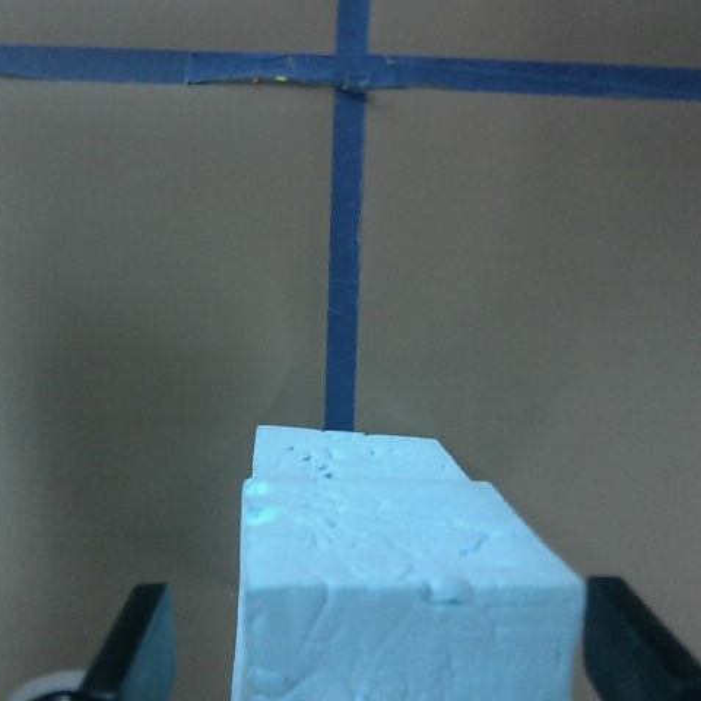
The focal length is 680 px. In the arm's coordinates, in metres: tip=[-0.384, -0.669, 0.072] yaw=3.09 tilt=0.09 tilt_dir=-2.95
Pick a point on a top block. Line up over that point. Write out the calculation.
Top block: at (403, 583)
Spot straight below the gripper: (373, 596)
Offset right in the picture ≈ 0.001 m
Offset up in the picture ≈ 0.016 m
Picture right, in the arm's axes = (cos(yaw), sin(yaw)) = (cos(3.09), sin(3.09)) = (-0.999, 0.052)
Picture up, in the arm's axes = (-sin(yaw), cos(yaw)) = (-0.052, -0.999)
Move = offset right * picture right + offset up * picture up = 0.001 * (-0.999, 0.052) + 0.016 * (-0.052, -0.999) = (-0.002, -0.016) m
Goal = tip + move = (-0.384, -0.669) + (-0.002, -0.016) = (-0.386, -0.685) m
Length of the move = sqrt((-0.002)^2 + (-0.016)^2) = 0.016 m
Lined up already (within 0.02 m)? 0.016 < 0.02, so yes
